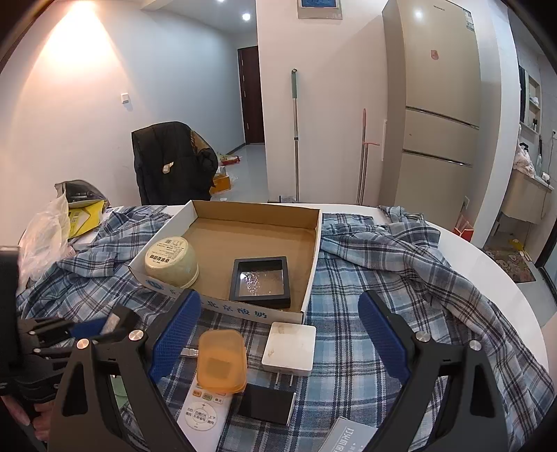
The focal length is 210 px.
Q: The point at (309, 347) and the point at (442, 159): which is further from the camera?
(A) the point at (309, 347) (B) the point at (442, 159)
A: B
Q: Which is further into the scene, the point at (419, 157) or the point at (318, 88)?
(A) the point at (318, 88) (B) the point at (419, 157)
A: A
Q: Is the distance from the camera to the point at (206, 225) greater than the distance to the point at (257, 247)?
(A) No (B) Yes
A: B
Q: What is the depth value of the point at (185, 78)?
(A) 2.062 m (B) 0.438 m (C) 1.230 m (D) 0.734 m
A: A
